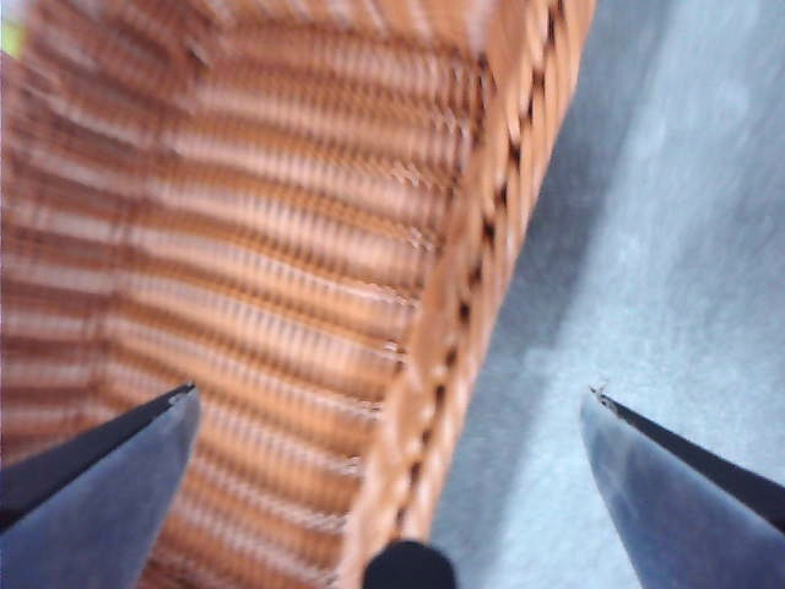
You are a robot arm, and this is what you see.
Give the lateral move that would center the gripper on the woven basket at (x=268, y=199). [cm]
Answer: left by 5.4 centimetres
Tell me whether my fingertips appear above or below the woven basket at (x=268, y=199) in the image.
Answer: below
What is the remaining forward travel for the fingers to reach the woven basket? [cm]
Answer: 10.9 centimetres
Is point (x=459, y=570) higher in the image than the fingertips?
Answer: no
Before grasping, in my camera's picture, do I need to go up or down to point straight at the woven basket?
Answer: up
